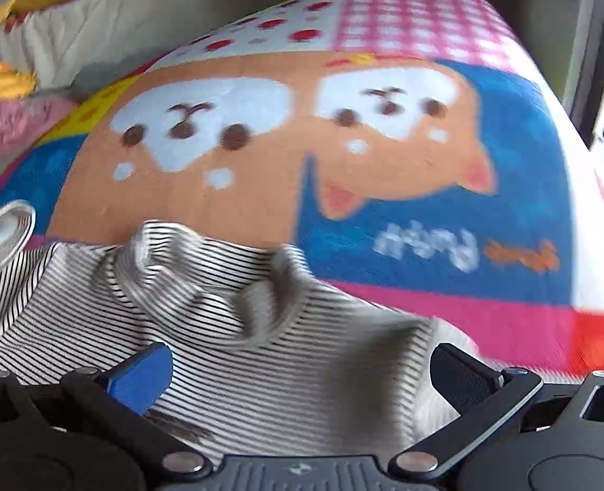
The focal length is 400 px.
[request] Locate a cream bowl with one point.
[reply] I can't see the cream bowl here.
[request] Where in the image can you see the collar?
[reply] (211, 286)
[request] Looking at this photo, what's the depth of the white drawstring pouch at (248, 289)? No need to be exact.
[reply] I can't spot any white drawstring pouch.
